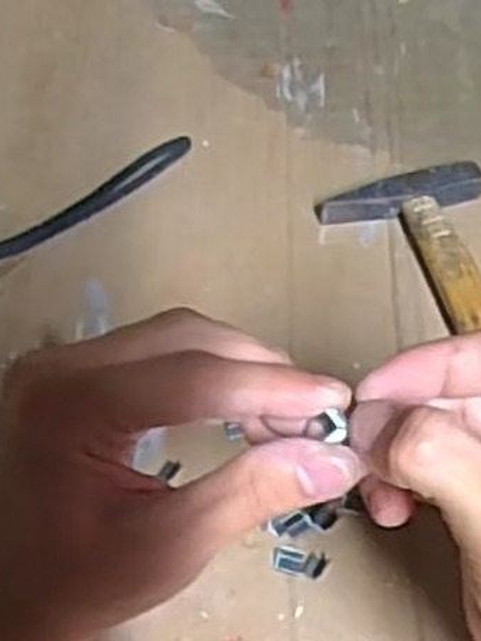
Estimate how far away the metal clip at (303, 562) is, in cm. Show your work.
Endpoints: (272, 555), (327, 567)
True span ≈ 2.2 cm
Span in the image = √((327 − 272)² + (567 − 555)²) = 56 px
Focal length ≈ 1000 px
Distance from the camera = focal length × true span ÷ span in the image = 1000 × 2.2 ÷ 56 = 39.3 cm
